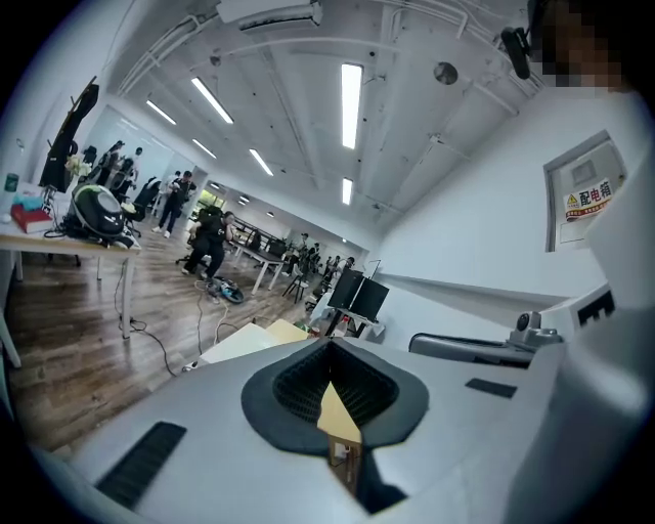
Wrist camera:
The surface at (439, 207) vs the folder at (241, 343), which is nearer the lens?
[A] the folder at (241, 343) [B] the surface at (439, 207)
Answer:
A
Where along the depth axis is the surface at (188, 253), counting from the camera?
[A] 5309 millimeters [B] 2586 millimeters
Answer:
B
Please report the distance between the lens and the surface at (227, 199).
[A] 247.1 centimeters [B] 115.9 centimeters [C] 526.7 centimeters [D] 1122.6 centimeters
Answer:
C
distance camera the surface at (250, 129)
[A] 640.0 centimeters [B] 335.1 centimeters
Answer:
B
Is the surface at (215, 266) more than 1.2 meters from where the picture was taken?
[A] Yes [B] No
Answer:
A
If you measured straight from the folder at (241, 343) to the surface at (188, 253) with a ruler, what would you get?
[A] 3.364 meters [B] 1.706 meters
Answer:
A
